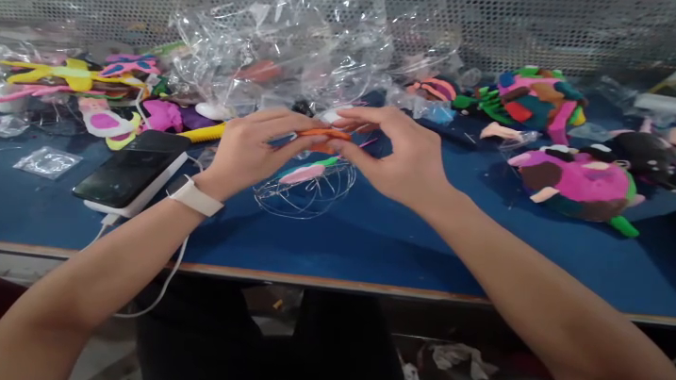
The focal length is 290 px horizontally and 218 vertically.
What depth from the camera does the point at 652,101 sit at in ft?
2.094

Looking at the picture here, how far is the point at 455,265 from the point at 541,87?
1.308 ft

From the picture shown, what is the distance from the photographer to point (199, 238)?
0.325m

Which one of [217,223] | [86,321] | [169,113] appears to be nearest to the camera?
[86,321]

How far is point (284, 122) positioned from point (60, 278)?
0.288 m

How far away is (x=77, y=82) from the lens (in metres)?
0.386

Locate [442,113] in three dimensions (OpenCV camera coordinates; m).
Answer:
(0.162, -0.164, 0.526)

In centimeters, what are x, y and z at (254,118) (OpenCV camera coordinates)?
(-7.9, -8.8, 26.3)

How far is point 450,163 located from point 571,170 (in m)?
0.132

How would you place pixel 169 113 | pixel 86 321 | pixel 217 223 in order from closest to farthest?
1. pixel 86 321
2. pixel 217 223
3. pixel 169 113

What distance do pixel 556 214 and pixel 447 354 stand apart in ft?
2.968

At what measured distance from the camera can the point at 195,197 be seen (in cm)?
27.1

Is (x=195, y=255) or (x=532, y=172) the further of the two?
(x=532, y=172)

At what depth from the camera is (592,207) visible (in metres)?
0.443

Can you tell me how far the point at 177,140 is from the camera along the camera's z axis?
383mm

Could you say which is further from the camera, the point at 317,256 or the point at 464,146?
the point at 464,146

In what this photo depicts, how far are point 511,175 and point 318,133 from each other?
33.5cm

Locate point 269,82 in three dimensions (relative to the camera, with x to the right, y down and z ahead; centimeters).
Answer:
(-13.0, -26.8, 53.5)

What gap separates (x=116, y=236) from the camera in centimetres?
24.9

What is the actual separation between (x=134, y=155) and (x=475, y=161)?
0.490 meters

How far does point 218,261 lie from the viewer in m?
0.314

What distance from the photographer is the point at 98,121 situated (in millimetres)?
386

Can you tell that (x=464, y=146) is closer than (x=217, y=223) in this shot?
No
